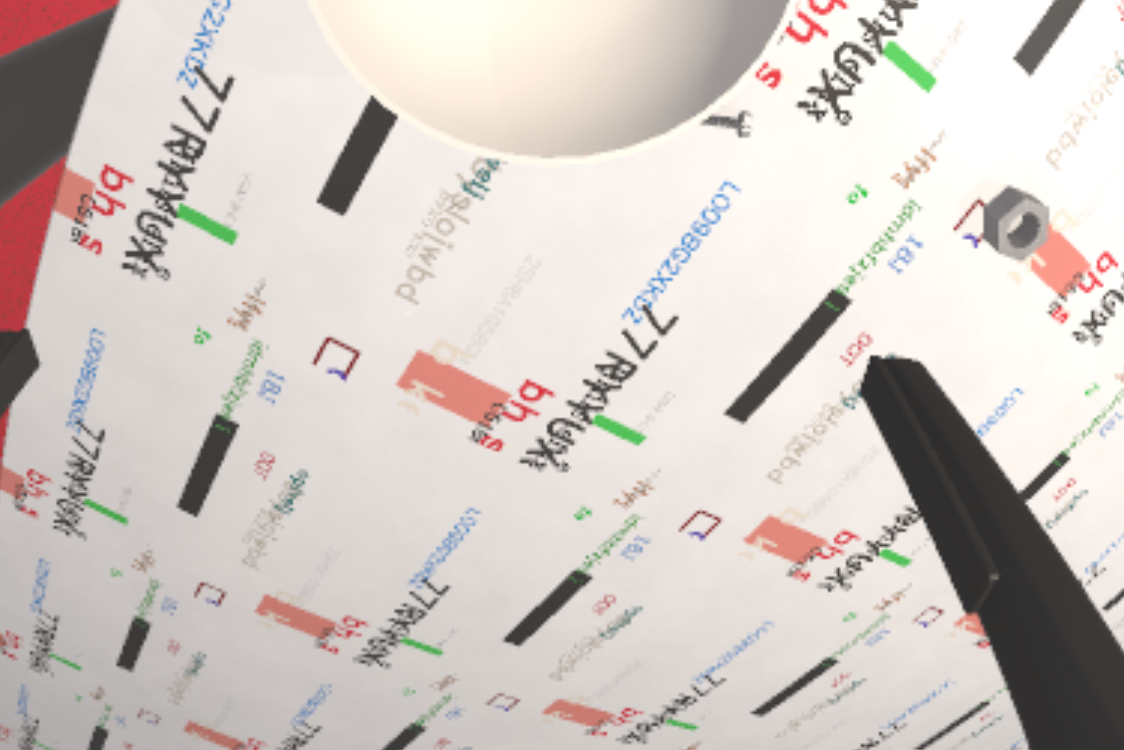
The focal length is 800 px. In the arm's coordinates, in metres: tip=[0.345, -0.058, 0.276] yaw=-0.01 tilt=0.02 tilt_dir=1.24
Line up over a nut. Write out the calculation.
Nut: pixel (1026, 228)
Where the gripper would land: (495, 7)
Offset right in the image ≈ 0.279 m
Offset up in the image ≈ -0.088 m
Image right, in the arm's axes = (cos(yaw), sin(yaw)) = (cos(-0.01), sin(-0.01)) = (1.000, -0.010)
Image up, in the arm's axes = (-sin(yaw), cos(yaw)) = (0.010, 1.000)
Move = offset right × image right + offset up × image up = 0.279 × (1.000, -0.010) + (-0.088) × (0.010, 1.000) = (0.278, -0.091) m
Target = tip + move = (0.345, -0.058) + (0.278, -0.091) = (0.623, -0.149) m
Length of the move = √(0.278² + (-0.091)²) = 0.293 m
Lined up already (within 0.02 m)? 0.293 ≥ 0.02, so no
